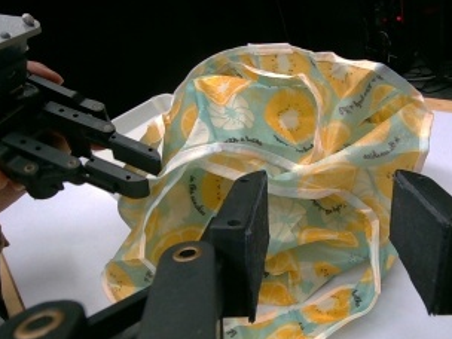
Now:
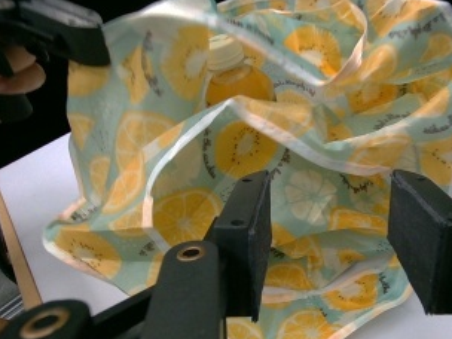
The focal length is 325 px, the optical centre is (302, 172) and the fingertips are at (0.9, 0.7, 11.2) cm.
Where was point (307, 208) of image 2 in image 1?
[278, 229]
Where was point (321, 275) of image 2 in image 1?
[301, 289]
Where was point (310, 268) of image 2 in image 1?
[290, 283]
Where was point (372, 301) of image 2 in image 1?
[346, 314]
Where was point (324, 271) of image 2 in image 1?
[303, 285]
